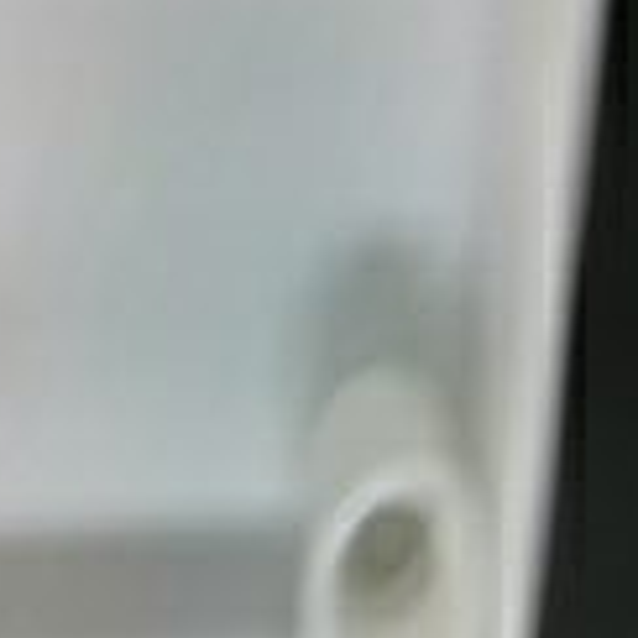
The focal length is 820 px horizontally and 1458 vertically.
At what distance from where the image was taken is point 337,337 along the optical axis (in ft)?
0.563

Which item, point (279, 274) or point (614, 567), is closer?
point (279, 274)

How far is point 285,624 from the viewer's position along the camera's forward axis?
179mm

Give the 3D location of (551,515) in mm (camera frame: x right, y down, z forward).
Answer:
(51, 24, 187)

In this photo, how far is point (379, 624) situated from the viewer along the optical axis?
0.166 meters

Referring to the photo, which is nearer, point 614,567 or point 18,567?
point 18,567

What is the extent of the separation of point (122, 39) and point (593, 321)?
10.3 centimetres

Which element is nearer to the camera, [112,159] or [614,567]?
[112,159]

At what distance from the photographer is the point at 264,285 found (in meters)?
0.168

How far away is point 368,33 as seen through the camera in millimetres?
162

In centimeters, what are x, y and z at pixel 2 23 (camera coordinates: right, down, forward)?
(-6.0, -3.1, 15.2)

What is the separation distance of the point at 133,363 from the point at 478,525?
0.071 metres

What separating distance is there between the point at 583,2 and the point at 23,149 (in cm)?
11.0

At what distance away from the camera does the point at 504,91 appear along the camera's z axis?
167 millimetres

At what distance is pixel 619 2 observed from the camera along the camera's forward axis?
0.167 meters

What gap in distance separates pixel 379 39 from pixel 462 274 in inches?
1.29

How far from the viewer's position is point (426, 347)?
0.174 m

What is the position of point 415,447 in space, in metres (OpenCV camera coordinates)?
(0.018, 0.014, 0.158)

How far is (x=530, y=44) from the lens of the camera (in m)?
0.166

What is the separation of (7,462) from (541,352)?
10.8 centimetres

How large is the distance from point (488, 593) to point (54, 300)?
3.60 inches
